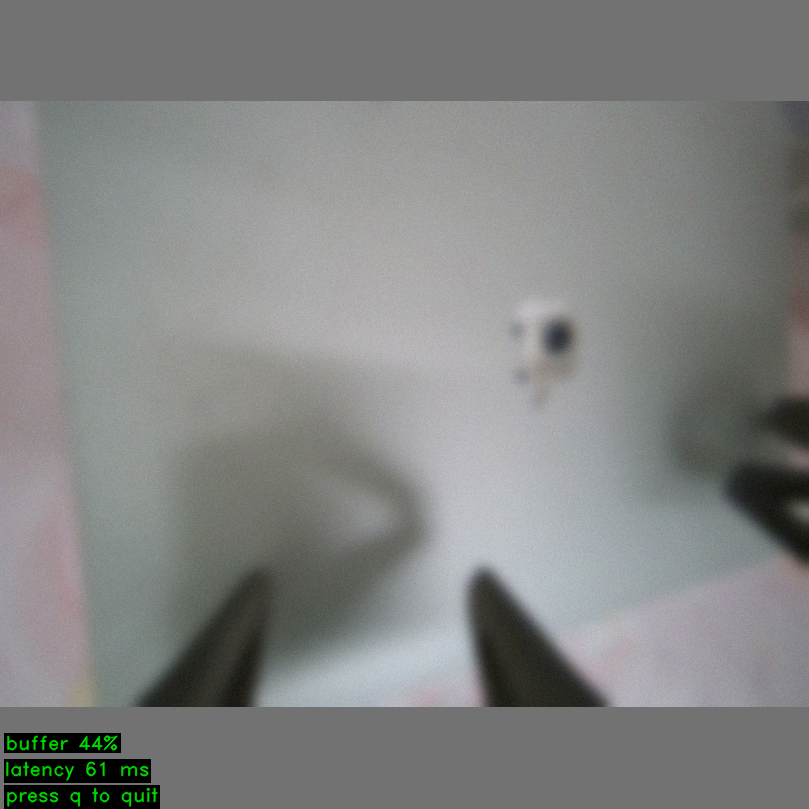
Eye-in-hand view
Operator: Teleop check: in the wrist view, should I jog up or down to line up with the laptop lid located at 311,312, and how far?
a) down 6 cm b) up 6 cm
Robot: b
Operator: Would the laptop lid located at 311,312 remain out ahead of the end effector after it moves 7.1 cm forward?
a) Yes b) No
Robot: b
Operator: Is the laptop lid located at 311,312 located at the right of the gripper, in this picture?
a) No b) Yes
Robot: a
